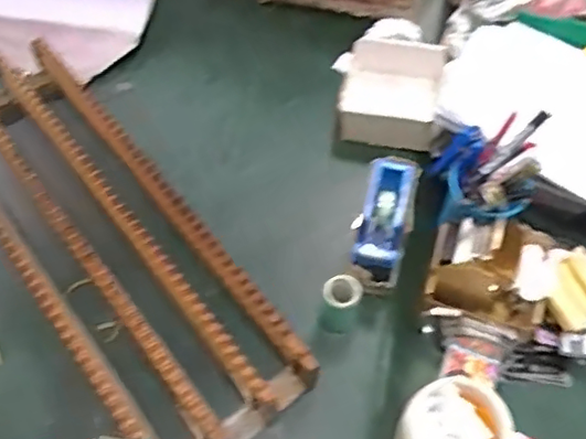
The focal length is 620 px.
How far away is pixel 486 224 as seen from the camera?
67.1 centimetres

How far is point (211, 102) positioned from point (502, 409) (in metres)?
0.509

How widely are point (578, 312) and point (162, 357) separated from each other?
43.6 centimetres

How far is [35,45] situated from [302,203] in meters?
0.393

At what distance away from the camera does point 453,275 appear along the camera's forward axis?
2.131 feet

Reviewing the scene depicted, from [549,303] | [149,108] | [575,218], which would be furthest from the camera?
[149,108]

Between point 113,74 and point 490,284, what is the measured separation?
1.847 ft

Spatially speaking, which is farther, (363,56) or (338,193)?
(363,56)

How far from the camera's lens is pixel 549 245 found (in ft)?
2.290

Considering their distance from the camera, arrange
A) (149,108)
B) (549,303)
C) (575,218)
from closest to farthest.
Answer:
(549,303) → (575,218) → (149,108)

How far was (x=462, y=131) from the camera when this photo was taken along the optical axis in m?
0.690

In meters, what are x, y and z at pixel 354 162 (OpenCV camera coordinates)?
(0.080, -0.073, 0.787)

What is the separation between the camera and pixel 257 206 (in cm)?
76.6

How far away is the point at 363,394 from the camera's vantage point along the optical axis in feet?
2.092

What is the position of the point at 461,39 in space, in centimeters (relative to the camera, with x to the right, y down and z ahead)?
(23.6, -25.1, 85.1)

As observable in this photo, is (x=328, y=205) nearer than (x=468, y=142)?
No

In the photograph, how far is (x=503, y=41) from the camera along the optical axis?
2.730 feet

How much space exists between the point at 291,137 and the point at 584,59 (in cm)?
41.3

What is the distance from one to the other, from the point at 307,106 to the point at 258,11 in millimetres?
203

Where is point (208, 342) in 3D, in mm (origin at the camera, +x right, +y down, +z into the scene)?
(-81, 119, 609)

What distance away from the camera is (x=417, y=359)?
679mm

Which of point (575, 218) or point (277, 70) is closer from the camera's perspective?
point (575, 218)

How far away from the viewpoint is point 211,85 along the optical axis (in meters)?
0.839
